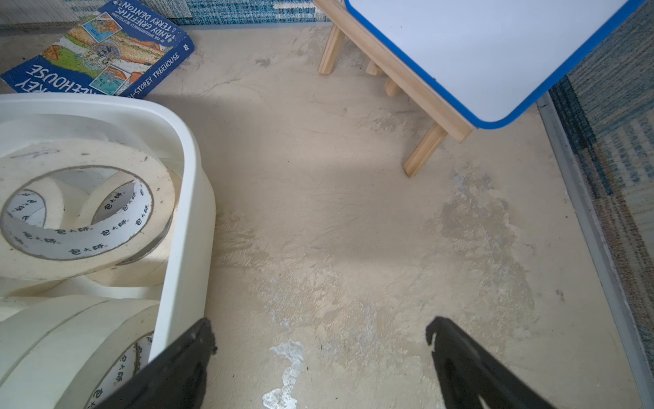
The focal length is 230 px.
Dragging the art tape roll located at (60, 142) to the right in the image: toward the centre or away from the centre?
toward the centre
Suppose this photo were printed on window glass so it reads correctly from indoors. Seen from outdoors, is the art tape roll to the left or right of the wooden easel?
right
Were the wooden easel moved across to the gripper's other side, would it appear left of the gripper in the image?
yes
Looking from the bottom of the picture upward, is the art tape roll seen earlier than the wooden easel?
yes
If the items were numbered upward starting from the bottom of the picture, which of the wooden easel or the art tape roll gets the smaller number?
the art tape roll
